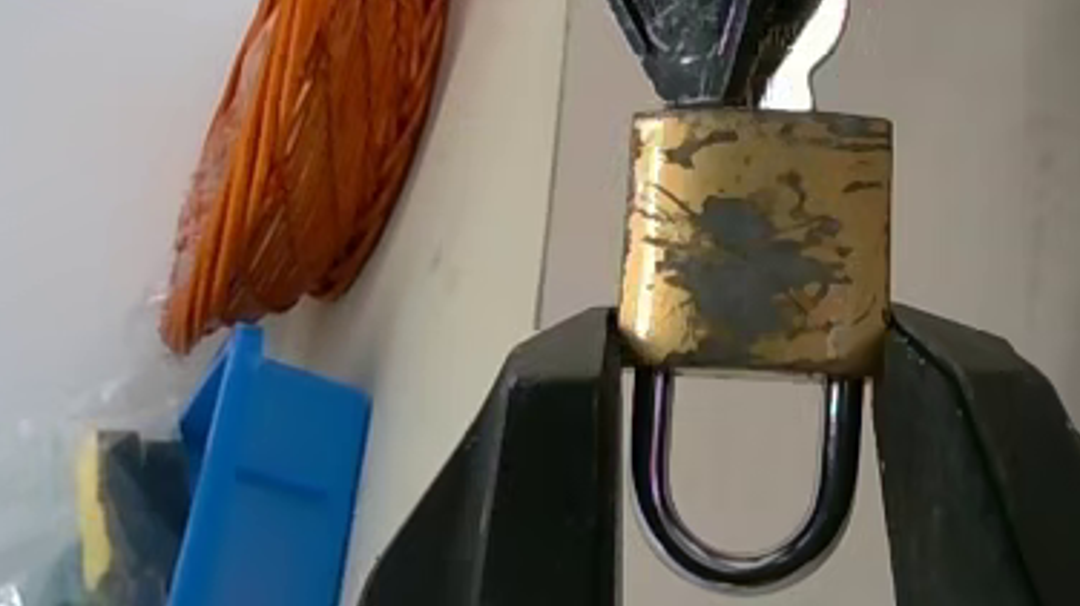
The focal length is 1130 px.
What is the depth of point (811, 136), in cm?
9.4
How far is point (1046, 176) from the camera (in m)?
0.150
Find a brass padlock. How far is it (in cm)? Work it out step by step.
Pixel: (759, 211)
Edges: (628, 234), (889, 247)
Apparent span = sqrt((889 - 628)^2 + (247 - 234)^2) = 261 px
True span: about 2.1 cm
Depth = focal length * true span / apparent span = 1130 * 2.1 / 261 = 9.1 cm
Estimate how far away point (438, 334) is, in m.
0.379
